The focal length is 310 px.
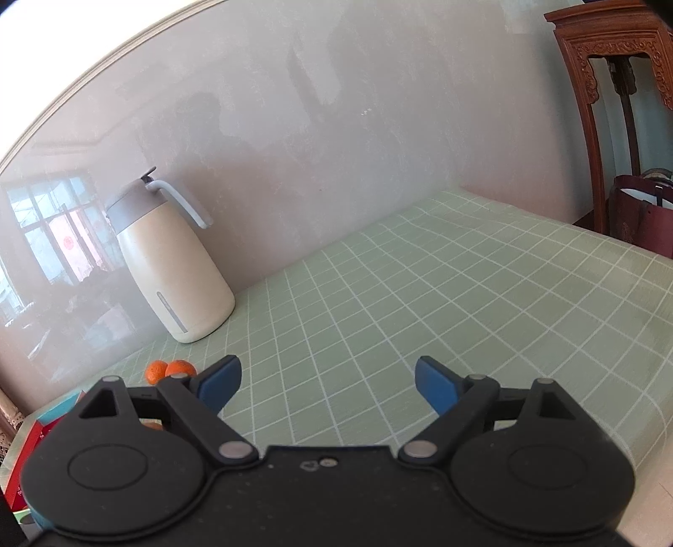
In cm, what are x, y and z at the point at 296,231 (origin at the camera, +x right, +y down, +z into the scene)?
(-6.1, -10.0, 56.8)

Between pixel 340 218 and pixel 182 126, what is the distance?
1.121 ft

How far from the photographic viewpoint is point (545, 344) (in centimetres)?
19.6

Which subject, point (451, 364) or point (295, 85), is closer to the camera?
point (451, 364)

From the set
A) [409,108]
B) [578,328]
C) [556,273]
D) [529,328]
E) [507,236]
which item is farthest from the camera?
[409,108]

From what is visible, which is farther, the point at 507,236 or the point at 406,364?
the point at 507,236

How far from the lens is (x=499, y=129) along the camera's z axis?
0.57 metres

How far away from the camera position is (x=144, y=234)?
0.40 metres

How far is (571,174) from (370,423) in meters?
0.89

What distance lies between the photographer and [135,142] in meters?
0.45

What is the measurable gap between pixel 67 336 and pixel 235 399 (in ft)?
1.83

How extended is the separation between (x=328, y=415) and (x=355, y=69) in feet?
1.85

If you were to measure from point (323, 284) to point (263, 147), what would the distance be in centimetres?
27.0

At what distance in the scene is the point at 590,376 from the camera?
0.15 m

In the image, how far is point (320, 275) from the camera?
0.47 metres

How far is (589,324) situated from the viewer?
183mm

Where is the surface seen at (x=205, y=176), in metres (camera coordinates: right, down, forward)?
(-0.219, -0.194, 0.500)

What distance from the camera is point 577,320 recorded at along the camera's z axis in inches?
7.62

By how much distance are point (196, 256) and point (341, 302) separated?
0.780ft

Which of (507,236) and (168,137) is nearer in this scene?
(507,236)

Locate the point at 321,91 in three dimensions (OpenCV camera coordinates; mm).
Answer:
(-13, -350, 486)

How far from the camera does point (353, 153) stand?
53.8 cm

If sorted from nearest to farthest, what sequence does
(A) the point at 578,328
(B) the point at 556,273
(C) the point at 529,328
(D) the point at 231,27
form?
(A) the point at 578,328, (C) the point at 529,328, (B) the point at 556,273, (D) the point at 231,27
